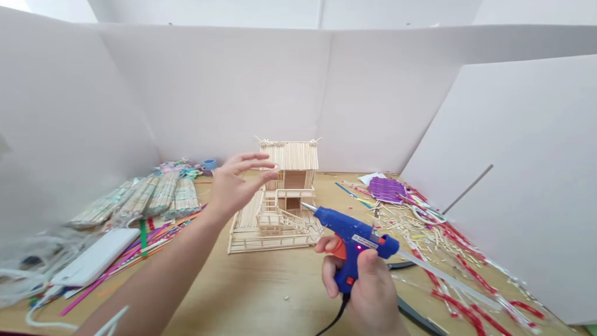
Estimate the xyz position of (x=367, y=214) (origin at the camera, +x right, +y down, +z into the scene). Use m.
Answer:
(0.217, 0.190, 0.582)

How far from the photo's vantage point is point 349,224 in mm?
218

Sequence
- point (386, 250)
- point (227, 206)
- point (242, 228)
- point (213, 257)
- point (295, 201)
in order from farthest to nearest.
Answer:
1. point (295, 201)
2. point (242, 228)
3. point (213, 257)
4. point (227, 206)
5. point (386, 250)

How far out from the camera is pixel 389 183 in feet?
2.367

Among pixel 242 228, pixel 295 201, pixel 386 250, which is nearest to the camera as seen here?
pixel 386 250

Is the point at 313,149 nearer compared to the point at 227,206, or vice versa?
the point at 227,206

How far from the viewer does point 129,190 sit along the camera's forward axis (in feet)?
1.904

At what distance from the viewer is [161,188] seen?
58.3 cm

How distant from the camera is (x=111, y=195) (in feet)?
1.848

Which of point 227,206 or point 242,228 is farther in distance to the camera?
point 242,228

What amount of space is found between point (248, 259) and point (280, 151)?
349 mm

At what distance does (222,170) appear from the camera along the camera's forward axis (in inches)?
9.98

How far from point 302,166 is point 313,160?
0.038 m

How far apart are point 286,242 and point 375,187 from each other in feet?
1.416

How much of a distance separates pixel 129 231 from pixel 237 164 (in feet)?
1.527

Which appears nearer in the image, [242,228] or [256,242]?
[256,242]

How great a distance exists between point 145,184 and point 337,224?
2.123ft

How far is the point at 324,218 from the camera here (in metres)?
0.227

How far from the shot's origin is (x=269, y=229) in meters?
0.472

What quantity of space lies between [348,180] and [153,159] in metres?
0.830

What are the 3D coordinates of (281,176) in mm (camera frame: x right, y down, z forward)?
(-46, 32, 497)

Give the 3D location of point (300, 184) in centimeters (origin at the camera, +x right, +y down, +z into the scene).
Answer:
(0.6, 7.0, 60.4)

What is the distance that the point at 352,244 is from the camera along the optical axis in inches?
8.57
